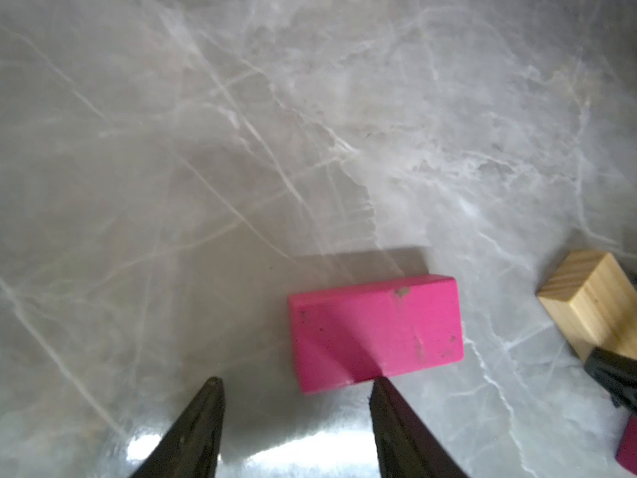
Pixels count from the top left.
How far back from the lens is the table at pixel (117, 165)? 0.088 meters
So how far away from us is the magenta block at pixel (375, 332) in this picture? 0.095 meters
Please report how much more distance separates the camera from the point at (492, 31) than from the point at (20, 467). 0.048 meters
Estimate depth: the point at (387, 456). 0.085 meters
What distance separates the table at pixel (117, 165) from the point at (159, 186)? 0.015 meters
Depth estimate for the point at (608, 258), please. 0.124 meters
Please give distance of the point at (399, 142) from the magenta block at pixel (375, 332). 0.070 meters
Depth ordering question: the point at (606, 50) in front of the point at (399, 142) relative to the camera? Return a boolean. false
